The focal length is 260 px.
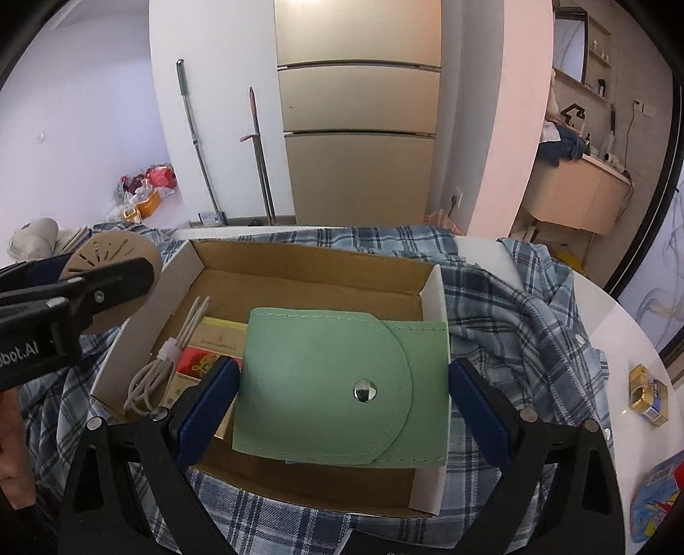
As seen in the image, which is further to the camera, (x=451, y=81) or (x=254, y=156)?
(x=254, y=156)

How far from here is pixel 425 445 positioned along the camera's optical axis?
0.300 feet

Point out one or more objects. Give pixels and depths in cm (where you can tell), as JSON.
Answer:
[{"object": "white round table", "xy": [619, 341]}, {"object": "white coiled cable", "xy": [167, 363]}, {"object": "green snap pouch", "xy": [324, 384], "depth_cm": 10.5}]

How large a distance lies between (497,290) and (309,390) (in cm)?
17.7

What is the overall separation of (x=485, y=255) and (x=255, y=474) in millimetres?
324

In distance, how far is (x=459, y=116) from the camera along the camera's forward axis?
1.016 m

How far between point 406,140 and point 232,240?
2.506ft

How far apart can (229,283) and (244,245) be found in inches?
1.71

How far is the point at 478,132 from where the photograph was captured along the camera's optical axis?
0.871 metres

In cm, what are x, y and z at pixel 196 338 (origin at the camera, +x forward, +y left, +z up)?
(17.6, 11.0, -4.0)

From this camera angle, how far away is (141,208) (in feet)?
6.132

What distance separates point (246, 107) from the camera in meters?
1.099

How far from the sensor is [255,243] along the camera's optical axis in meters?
0.224

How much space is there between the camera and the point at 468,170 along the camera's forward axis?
1.032m

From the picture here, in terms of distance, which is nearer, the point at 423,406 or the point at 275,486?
the point at 423,406

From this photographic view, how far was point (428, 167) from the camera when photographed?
2.709 ft

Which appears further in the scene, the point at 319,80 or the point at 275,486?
the point at 319,80

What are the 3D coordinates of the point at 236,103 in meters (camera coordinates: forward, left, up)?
(1.079, 0.558, 0.972)
